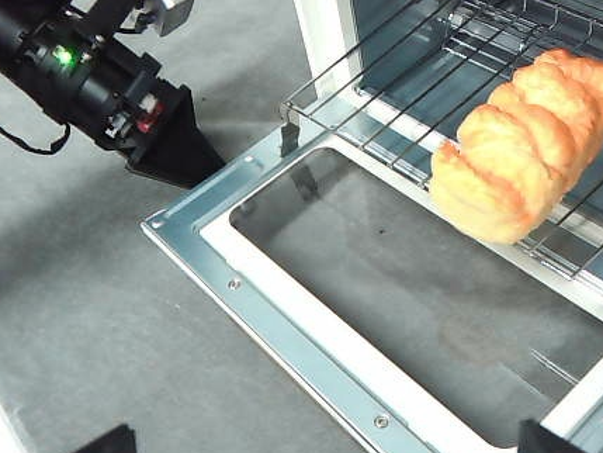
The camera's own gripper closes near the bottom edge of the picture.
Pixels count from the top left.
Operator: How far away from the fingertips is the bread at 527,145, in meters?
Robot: 0.202m
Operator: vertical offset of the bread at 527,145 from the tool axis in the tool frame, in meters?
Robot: 0.030m up
